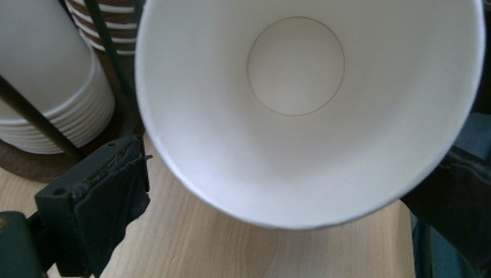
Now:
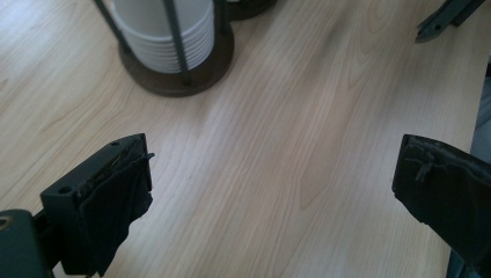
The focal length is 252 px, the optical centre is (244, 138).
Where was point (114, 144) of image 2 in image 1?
on the gripper
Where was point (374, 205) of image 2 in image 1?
[329, 263]
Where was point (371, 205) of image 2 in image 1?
[326, 264]
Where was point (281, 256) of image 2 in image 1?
out of view
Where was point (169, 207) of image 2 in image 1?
out of view
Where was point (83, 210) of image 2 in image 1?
on the gripper
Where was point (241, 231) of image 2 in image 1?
out of view
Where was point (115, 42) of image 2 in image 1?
out of view
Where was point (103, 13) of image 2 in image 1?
out of view
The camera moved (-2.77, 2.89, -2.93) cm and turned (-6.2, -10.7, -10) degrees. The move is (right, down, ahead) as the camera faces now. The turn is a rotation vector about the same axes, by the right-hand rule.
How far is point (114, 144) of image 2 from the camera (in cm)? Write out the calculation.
Match in image 1: it moves with the camera, so can't triangulate
Depth ~ 8.1 cm
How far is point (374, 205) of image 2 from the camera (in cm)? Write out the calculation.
Match in image 1: (329, 263)
Lens distortion: small
With the camera's turn undone = (329, 263) rotated by (6.2, 10.7, 10) degrees = (357, 256)
Parallax in y = 256 - 205 = 51 px
Pixels from centre = 256 - 138 = 118 px
Depth = (focal length * move down - pixels from centre * move ahead) / parallax = (252 * 2.89 - 118 * (-2.93)) / 51 = (728.28 - (-345.74)) / 51 = 1074.02 / 51 = 21.1 cm
